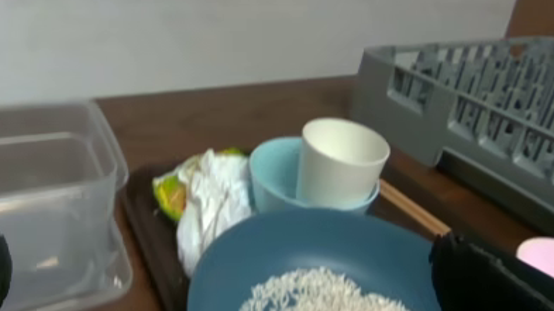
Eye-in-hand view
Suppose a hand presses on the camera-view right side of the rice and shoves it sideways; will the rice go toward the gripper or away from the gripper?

Toward the gripper.

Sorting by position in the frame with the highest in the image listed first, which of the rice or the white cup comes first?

The white cup.

